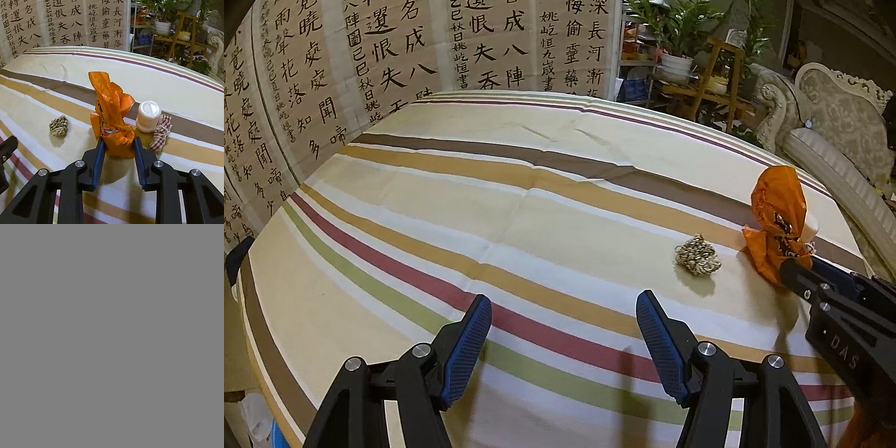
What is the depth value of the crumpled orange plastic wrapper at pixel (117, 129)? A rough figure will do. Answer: ~5 inches
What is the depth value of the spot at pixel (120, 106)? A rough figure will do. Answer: ~4 inches
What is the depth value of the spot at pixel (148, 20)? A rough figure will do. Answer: ~39 inches
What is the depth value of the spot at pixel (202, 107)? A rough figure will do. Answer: ~7 inches
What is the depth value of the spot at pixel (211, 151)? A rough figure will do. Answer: ~5 inches
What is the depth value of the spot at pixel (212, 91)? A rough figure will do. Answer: ~8 inches
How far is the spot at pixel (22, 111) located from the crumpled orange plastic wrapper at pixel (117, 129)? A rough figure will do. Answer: ~7 inches
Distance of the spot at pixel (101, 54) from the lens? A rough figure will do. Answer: ~12 inches
